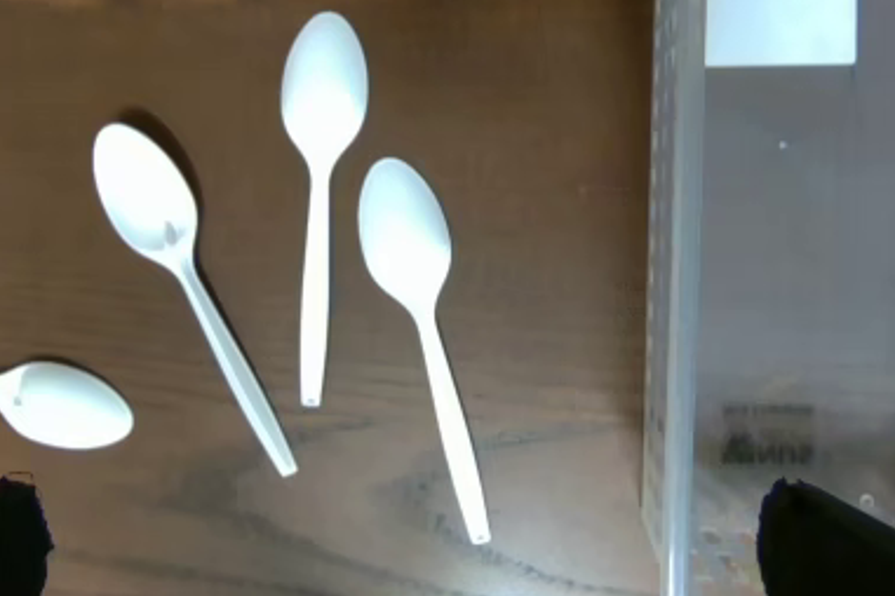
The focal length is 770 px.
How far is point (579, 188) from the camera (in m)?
0.319
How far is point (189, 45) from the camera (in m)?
0.333
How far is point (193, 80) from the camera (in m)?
0.333
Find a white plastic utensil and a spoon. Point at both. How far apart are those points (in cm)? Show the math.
White plastic utensil: at (139, 179), depth ≈ 32.4 cm
Spoon: at (400, 219), depth ≈ 32.4 cm
Gap in the image plane ≈ 11.2 cm
Depth gap = 32.4 − 32.4 = 0.0 cm
Straight-line distance = √(gap in the image plane² + depth gap²) = √(11.2² + 0.0²) = 11.2 cm
